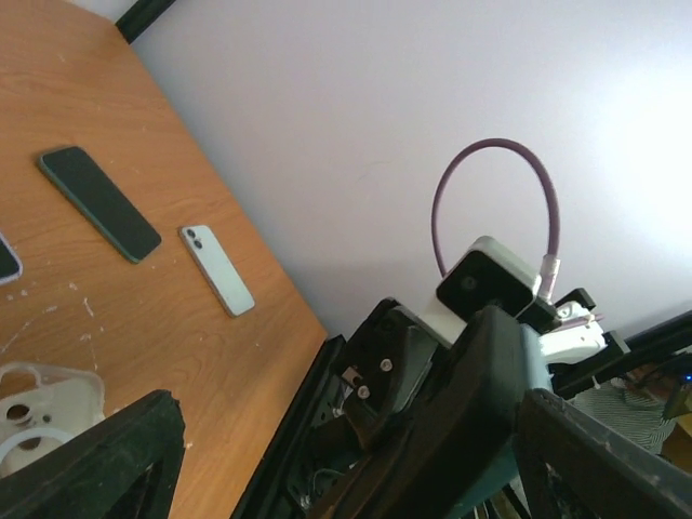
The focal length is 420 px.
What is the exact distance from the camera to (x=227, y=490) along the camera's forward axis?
0.424 metres

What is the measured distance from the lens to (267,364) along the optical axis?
0.603 meters

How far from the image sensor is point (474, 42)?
2.285ft

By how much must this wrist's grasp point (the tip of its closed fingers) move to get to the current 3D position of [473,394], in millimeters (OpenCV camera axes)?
(29, -4, 3)

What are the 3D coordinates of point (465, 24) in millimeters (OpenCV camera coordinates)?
(203, -391, 693)

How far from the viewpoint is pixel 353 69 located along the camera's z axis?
747 mm

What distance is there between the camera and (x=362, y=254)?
0.820 meters

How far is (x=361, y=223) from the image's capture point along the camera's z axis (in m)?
0.806

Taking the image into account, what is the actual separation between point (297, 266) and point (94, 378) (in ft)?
1.722

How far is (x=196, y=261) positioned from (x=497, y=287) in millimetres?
464

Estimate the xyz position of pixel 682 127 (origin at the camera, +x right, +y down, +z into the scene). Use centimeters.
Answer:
(53.2, -20.9, 65.5)

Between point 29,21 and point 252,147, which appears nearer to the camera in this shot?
point 29,21

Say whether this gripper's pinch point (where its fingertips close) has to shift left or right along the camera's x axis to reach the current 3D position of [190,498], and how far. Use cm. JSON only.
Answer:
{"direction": "left", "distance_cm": 14.0}

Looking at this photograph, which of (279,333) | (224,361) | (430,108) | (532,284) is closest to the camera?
(532,284)

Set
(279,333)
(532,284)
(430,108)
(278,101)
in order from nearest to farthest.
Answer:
(532,284), (279,333), (430,108), (278,101)

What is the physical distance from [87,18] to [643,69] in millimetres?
899

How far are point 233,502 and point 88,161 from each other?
41.2cm

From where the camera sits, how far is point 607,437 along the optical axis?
67mm

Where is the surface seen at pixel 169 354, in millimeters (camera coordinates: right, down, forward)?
(-188, 101, 456)

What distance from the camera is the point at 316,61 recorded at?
2.483ft

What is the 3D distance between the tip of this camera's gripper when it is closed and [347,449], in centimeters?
47.7

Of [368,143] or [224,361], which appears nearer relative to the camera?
[224,361]

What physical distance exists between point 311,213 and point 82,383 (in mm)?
541

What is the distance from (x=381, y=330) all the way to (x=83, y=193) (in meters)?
0.391

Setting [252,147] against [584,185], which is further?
[252,147]

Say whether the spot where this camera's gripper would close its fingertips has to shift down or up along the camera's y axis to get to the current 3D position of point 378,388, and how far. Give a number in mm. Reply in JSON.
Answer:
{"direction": "down", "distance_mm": 35}

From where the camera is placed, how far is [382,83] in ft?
2.438
